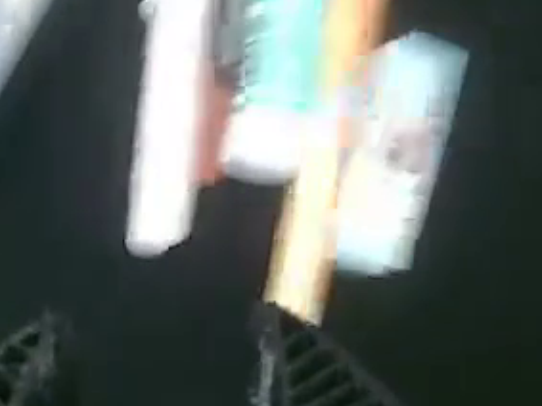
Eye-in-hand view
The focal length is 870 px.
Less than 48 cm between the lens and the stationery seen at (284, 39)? Yes
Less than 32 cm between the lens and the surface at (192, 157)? Yes
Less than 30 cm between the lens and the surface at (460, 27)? Yes
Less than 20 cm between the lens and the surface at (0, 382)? Yes
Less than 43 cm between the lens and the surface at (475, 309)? Yes
